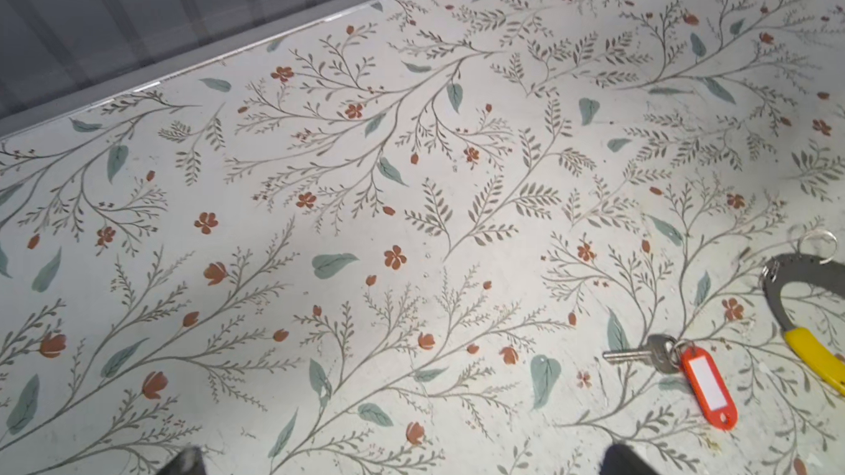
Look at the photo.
| end effector tip to the red tag at (698,365) distance | 269 millimeters |
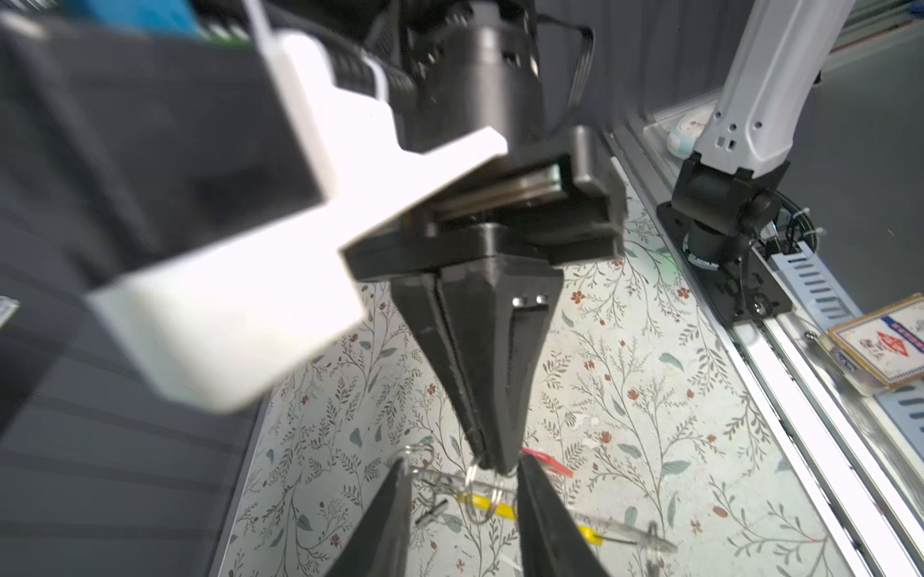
| end effector tip to the red-tagged key at (566,471) distance | 324 millimeters |
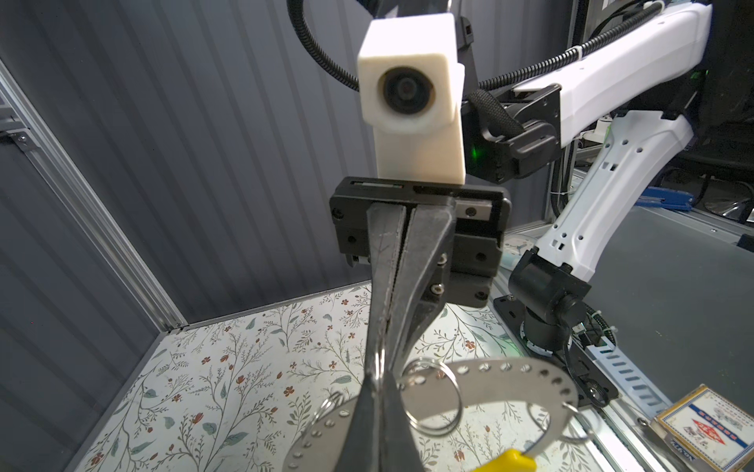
| end effector tip to the small printed box at (684,426) distance | 424 millimeters |
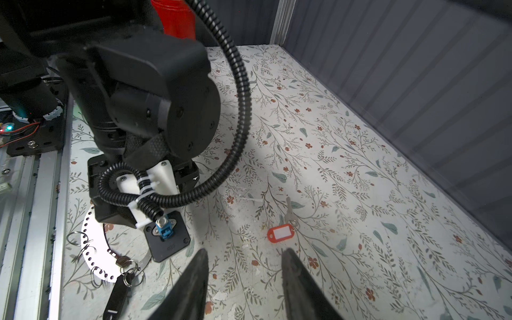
| end effector tip to the red-tagged key at (281,232) distance | 225 millimeters |
